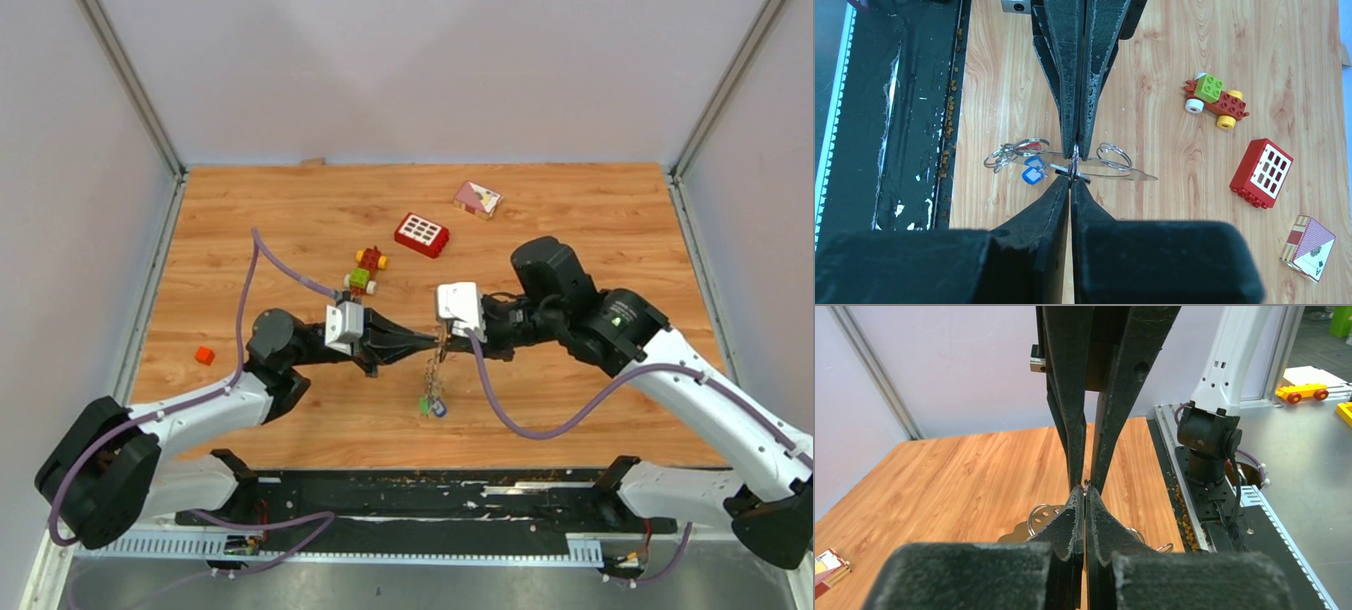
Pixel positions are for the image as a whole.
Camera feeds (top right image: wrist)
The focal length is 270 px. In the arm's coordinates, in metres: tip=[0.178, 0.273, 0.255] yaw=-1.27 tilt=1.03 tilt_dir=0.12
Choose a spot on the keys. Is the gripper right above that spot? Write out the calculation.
Keys: pixel (1032, 174)
Spot straight below the gripper: (1030, 184)
Error right in the image ≈ 0.003 m
Error up in the image ≈ 0.014 m
Image right, in the arm's axes = (cos(yaw), sin(yaw)) = (cos(-1.27), sin(-1.27)) = (0.296, -0.955)
Image up, in the arm's axes = (-sin(yaw), cos(yaw)) = (0.955, 0.296)
Move = error right × image right + error up × image up = 0.003 × (0.296, -0.955) + 0.014 × (0.955, 0.296) = (0.014, 0.001) m
New position = tip + move = (0.178, 0.273) + (0.014, 0.001) = (0.192, 0.274) m
Length of the move = √(0.014² + 0.001²) = 0.014 m
Lined up (within 0.02 m)? 0.014 < 0.02, so yes
